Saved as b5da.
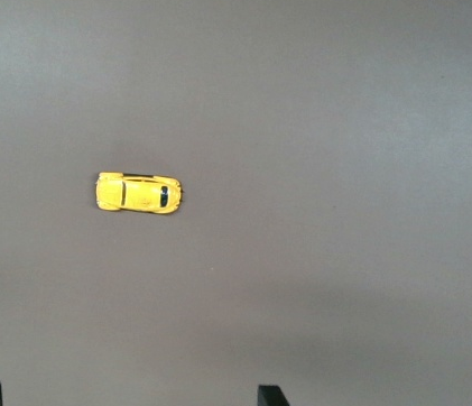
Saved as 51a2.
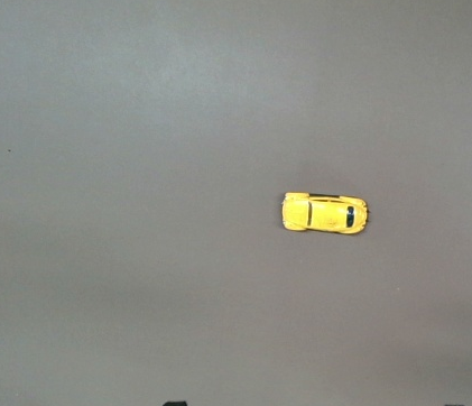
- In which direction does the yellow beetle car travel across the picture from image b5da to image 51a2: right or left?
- right
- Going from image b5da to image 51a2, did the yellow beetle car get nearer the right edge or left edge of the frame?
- right edge
